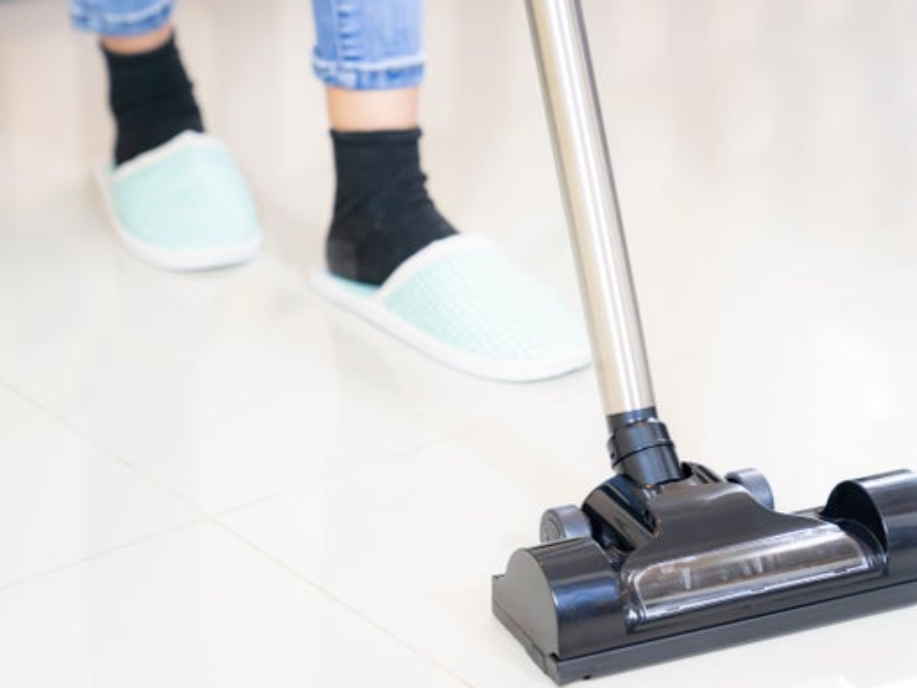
The camera's distance to the transparent plastic panel on vacuum comes out to 1.6 m.
From the lens, the vacuum cleaner nozzle near (711, 568) is about 1.6 m away.
In camera coordinates, the mint green slipper near (470, 310) has a depth of 2.0 m.
Pixel (65, 533) sits 1.8 m from the camera.
The black ankle sock near (380, 205) is at a depth of 2.1 m.
In camera coordinates, pixel (362, 267) has a depth of 2.1 m.
